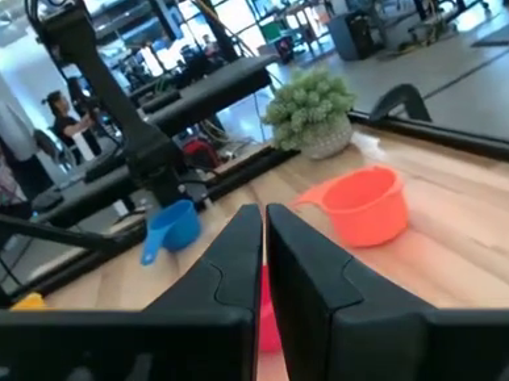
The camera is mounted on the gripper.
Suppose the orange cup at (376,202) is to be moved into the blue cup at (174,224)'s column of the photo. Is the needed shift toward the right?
no
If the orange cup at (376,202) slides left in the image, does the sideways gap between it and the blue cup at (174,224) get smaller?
yes
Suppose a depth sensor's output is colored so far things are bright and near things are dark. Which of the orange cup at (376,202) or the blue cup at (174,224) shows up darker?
the orange cup
